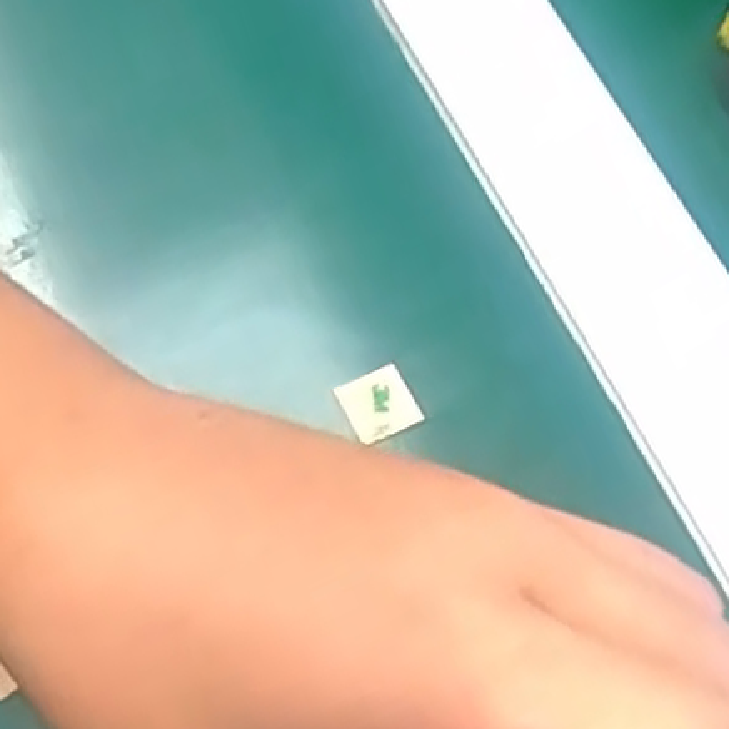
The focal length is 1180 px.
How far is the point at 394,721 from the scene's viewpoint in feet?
0.555

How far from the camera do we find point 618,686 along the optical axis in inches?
6.66

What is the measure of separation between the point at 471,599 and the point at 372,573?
0.015 m

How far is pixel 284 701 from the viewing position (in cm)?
17.1

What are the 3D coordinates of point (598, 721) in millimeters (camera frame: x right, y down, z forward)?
(33, 51, 166)

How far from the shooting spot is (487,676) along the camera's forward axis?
16.5cm

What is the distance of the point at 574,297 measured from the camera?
111.1cm

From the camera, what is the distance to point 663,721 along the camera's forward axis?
167mm

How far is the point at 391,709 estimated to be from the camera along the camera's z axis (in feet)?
0.552

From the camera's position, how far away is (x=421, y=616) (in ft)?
0.559

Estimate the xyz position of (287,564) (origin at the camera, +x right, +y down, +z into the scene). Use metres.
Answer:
(-0.012, 0.031, 0.179)

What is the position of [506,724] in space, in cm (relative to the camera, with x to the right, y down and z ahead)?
(2.0, 5.1, 16.6)

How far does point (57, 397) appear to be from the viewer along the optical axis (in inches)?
7.91

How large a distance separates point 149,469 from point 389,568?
0.147 feet

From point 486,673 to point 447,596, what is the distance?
0.013 meters

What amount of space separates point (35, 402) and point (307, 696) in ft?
0.228

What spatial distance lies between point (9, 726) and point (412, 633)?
10.4 centimetres
